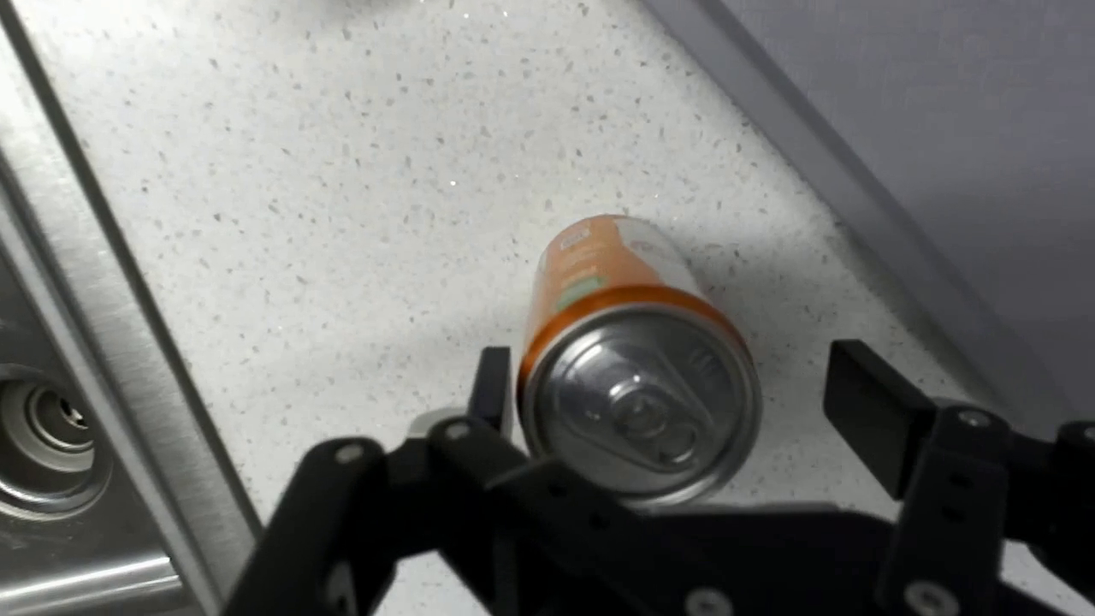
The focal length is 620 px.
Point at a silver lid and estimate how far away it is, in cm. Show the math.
Position in the image: (640, 407)
Edge pixels: (553, 347), (745, 455)
Apparent size = √((745 − 553)² + (455 − 347)²) = 220 px
Physical size ≈ 5.1 cm
Depth = focal length × physical size ÷ apparent size = 620 × 5.1 ÷ 220 = 14.4 cm
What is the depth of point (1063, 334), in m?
0.240
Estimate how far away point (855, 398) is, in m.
0.149
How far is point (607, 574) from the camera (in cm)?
7.3
